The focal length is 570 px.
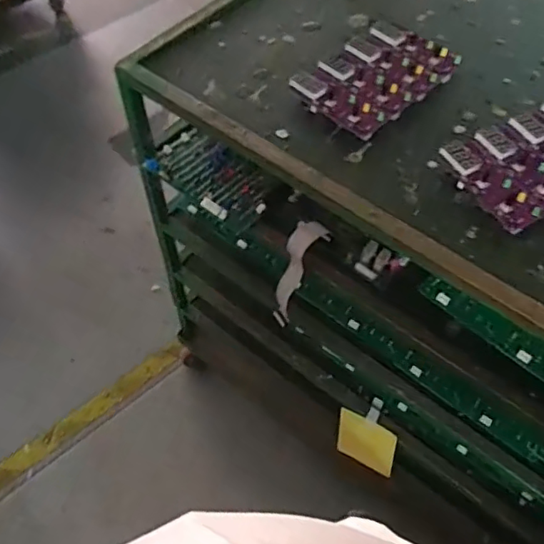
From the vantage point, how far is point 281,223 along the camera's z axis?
0.751 meters

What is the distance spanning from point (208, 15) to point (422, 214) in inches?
15.50

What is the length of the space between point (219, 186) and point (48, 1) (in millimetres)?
1728

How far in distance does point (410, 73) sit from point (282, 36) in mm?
179

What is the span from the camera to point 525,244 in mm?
535

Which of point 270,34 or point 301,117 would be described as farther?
point 270,34

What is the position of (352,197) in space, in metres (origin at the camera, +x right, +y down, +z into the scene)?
(0.080, -0.074, 0.567)

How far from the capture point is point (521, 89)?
0.658 metres

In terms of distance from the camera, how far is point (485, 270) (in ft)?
1.713

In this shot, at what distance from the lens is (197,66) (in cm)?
67.6

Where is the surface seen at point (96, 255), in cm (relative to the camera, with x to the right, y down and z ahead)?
(-57.5, -5.5, 186.5)

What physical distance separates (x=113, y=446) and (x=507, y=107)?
1.041 metres

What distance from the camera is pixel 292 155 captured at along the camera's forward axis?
1.979 ft

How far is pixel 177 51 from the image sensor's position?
0.690 meters

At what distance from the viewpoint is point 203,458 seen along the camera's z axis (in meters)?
1.291

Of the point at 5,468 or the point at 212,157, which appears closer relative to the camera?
the point at 212,157

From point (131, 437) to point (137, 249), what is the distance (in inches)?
28.59

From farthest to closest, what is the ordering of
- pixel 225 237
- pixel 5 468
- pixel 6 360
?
pixel 6 360, pixel 5 468, pixel 225 237

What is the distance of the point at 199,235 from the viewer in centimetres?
86.5

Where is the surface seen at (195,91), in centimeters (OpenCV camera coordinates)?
(-8.7, -20.5, 64.8)

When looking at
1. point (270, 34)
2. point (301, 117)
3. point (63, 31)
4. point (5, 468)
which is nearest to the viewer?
point (301, 117)

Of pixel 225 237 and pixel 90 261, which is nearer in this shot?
pixel 225 237

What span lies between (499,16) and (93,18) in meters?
1.656
